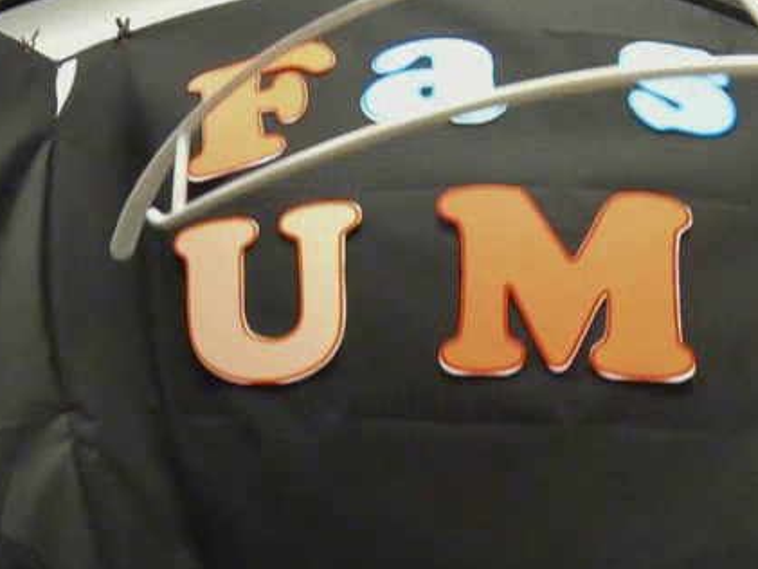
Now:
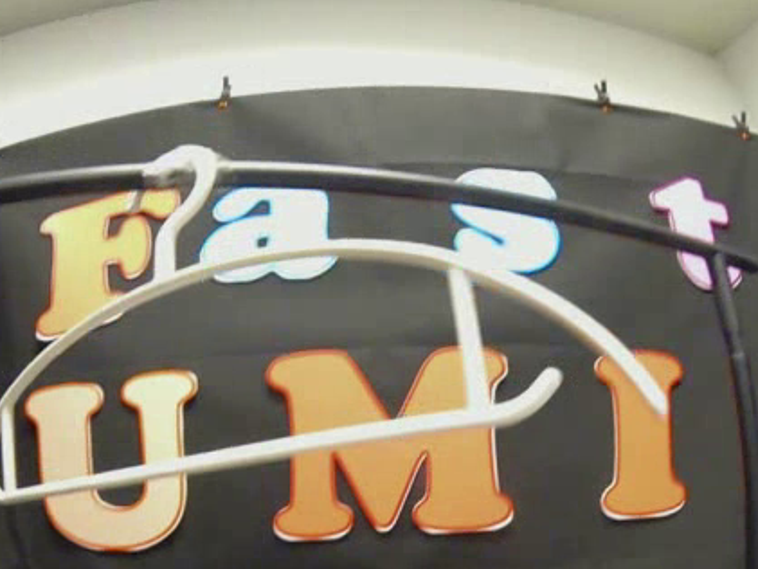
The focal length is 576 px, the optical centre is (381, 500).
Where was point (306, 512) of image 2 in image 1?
[475, 344]
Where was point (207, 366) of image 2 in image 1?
[372, 199]
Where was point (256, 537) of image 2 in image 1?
[418, 370]
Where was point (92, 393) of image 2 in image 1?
[246, 227]
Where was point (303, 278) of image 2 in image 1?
[472, 122]
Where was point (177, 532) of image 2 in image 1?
[331, 364]
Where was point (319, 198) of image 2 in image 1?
[483, 55]
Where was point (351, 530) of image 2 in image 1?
[523, 367]
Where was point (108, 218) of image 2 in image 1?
[261, 74]
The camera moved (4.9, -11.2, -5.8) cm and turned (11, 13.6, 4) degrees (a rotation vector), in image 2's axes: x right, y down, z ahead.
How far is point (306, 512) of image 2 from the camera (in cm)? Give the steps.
In image 1: (475, 344)
Lens distortion: too large to triangulate
Estimated depth ≈ 94.3 cm
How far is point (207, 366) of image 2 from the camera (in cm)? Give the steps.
In image 1: (372, 199)
Lens distortion: too large to triangulate
Estimated depth ≈ 94.6 cm
